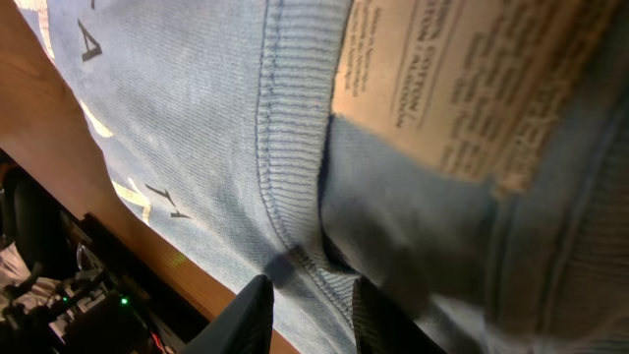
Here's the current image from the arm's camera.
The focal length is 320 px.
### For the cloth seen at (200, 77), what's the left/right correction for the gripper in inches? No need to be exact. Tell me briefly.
Approximately 1in to the left.

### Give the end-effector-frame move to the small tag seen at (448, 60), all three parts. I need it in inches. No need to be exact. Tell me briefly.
Go 1in to the right, 3in up and 1in back.

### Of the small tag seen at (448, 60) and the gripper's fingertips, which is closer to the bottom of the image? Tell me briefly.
The gripper's fingertips are closer to the bottom edge than the small tag seen at (448, 60).

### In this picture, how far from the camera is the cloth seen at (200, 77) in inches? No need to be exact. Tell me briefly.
The camera is 3in from the cloth seen at (200, 77).

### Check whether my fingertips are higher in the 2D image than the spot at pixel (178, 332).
Yes.

